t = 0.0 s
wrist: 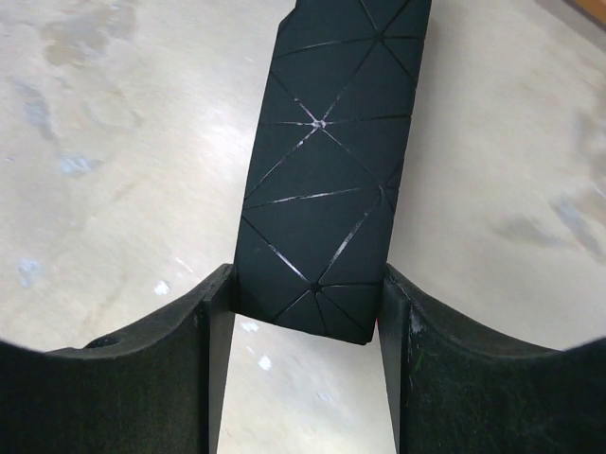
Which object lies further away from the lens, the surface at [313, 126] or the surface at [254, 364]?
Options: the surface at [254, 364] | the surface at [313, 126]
the surface at [254, 364]
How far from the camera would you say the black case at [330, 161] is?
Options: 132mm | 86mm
132mm
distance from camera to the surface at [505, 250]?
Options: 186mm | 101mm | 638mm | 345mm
186mm
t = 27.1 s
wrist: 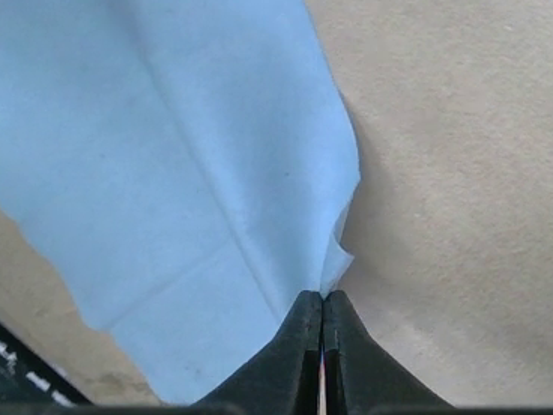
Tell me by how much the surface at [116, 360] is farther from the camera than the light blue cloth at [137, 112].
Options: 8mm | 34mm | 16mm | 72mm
34mm
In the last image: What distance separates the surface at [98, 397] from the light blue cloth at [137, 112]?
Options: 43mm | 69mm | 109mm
109mm
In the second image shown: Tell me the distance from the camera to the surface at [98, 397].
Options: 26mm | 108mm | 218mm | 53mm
218mm
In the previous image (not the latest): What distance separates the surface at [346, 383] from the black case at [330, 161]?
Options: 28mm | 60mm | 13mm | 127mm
127mm
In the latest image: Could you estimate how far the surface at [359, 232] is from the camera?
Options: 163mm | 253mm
163mm
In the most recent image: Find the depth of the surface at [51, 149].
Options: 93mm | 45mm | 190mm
190mm
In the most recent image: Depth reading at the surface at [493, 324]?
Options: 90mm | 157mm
157mm
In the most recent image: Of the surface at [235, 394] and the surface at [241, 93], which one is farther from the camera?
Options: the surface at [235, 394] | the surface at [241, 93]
the surface at [241, 93]
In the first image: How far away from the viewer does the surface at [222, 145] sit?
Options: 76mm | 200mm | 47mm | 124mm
200mm
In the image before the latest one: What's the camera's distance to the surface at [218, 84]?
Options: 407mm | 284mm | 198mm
198mm
